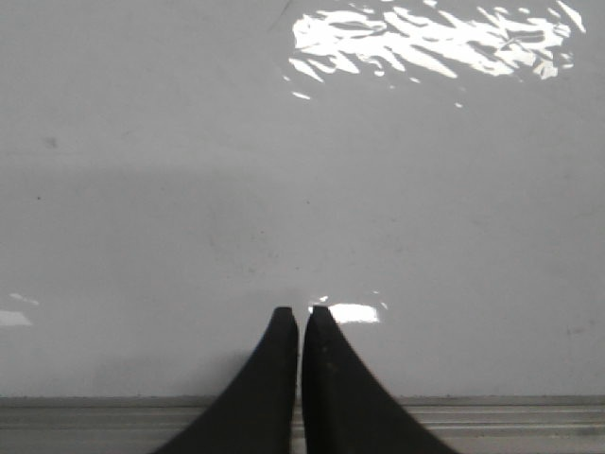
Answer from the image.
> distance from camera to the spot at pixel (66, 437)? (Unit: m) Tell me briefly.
It's 0.139 m away.
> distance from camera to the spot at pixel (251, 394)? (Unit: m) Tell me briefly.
It's 0.075 m away.
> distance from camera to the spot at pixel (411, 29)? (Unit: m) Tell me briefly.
It's 0.163 m away.
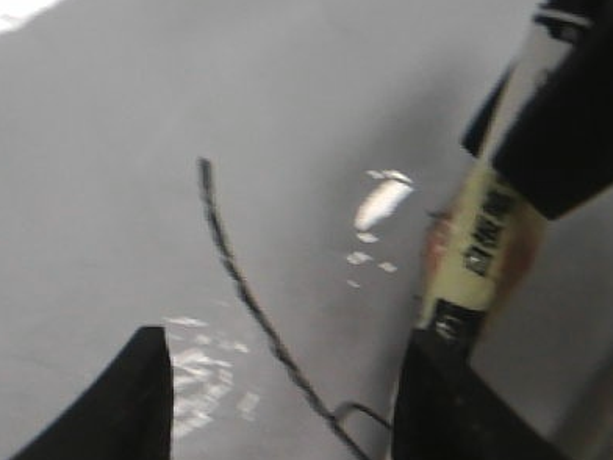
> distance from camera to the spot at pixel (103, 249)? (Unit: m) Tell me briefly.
It's 0.222 m away.
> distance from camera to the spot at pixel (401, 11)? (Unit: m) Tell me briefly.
It's 0.298 m away.
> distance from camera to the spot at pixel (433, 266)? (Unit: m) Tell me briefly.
It's 0.208 m away.
